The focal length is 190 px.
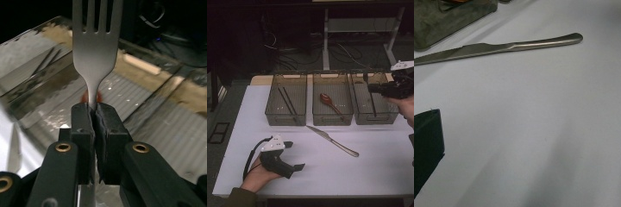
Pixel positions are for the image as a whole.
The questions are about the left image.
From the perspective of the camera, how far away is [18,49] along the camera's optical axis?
43.6cm

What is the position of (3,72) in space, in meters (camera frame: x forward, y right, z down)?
(0.432, -0.247, -0.077)

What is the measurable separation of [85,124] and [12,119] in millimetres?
316

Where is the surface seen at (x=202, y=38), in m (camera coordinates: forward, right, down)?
(1.422, 0.672, -0.452)

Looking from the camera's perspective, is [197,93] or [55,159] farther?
[197,93]

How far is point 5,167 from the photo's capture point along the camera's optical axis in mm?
288

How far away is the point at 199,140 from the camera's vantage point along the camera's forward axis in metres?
0.326

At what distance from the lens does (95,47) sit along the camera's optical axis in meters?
0.093

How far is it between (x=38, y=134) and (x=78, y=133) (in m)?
0.283

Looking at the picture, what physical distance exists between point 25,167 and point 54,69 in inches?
7.22

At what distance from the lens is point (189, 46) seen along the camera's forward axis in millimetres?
1614

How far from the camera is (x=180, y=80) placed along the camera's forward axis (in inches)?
13.75

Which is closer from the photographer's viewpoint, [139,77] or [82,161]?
[82,161]

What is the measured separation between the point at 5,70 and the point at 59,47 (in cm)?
16.0

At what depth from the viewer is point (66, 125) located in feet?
1.119

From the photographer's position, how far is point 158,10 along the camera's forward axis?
153.6cm

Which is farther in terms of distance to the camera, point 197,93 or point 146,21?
point 146,21
